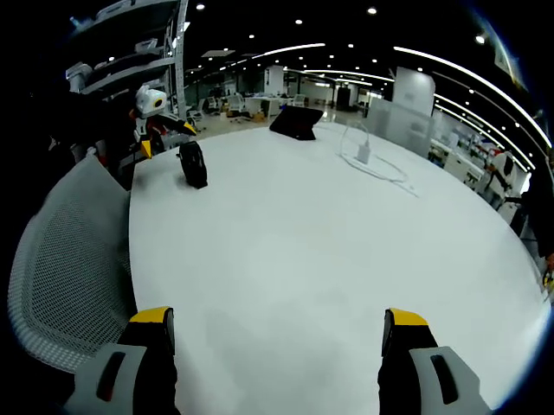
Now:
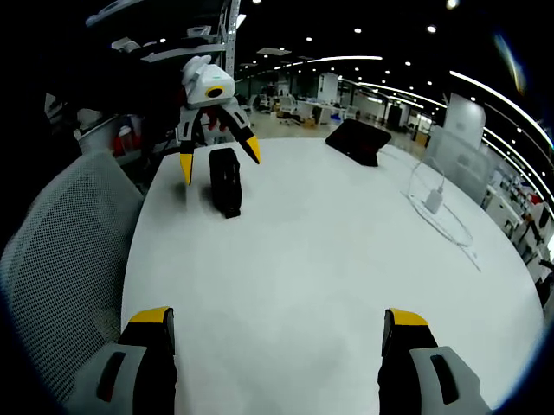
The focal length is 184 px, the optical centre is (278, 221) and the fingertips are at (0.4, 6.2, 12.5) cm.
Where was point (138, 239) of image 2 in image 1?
[134, 234]
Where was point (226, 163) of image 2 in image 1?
[193, 151]
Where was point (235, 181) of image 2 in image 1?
[201, 163]
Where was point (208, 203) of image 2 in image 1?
[183, 185]
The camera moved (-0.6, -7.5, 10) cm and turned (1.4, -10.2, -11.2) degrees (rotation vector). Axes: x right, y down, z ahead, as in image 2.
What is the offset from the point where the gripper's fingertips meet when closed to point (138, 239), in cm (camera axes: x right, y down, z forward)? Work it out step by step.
In image 1: (134, 234)
Lens distortion: too large to triangulate
Depth by eye ≈ 21.9 cm
Right of the camera ≈ -21.1 cm
Down from the camera ≈ 2.9 cm
From the fingertips = (right, down, depth) - fingertips = (-21.1, 2.9, 21.9) - (0.4, 6.2, 12.5) = (-21.5, -3.3, 9.4) cm
Between the fingers? no
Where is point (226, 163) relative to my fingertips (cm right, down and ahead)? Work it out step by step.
In image 1: (193, 151)
Lens distortion: too large to triangulate
Depth by eye ≈ 26.1 cm
Right of the camera ≈ -7.9 cm
Down from the camera ≈ -8.7 cm
From the fingertips = (right, down, depth) - fingertips = (-7.9, -8.7, 26.1) - (0.4, 6.2, 12.5) = (-8.3, -14.9, 13.6) cm
Between the fingers? no
